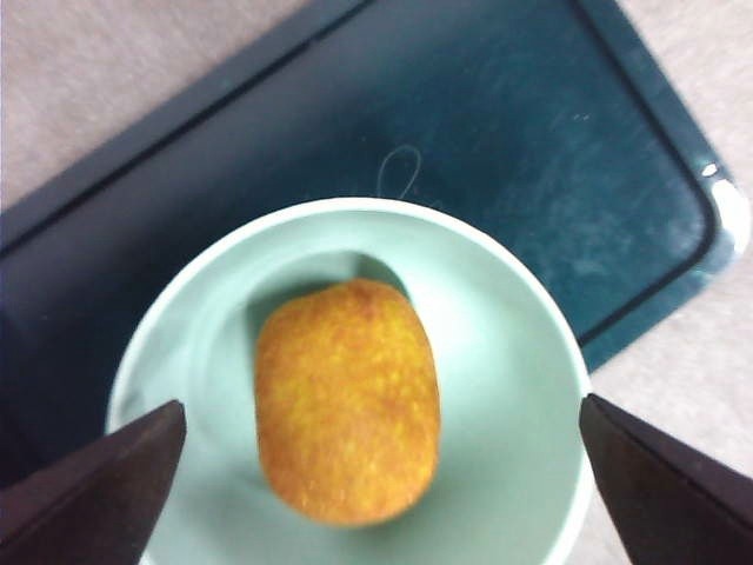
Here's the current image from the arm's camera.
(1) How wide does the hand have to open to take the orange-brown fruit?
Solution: 2.1 in
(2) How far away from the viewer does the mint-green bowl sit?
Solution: 6.7 in
